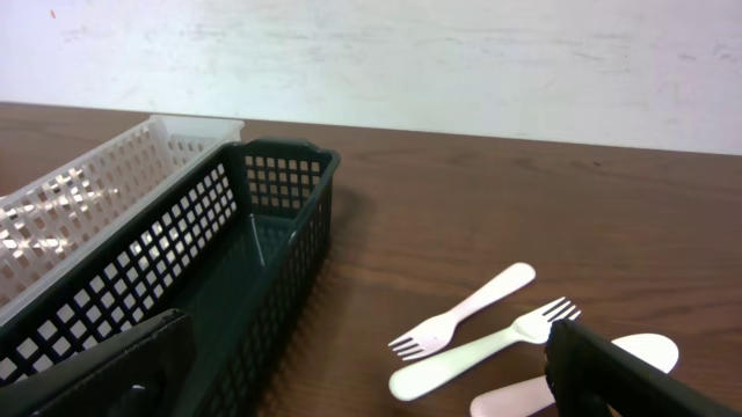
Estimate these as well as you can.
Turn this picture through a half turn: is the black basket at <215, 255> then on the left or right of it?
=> right
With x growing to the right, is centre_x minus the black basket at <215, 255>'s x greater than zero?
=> yes
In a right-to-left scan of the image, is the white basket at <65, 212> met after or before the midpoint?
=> after
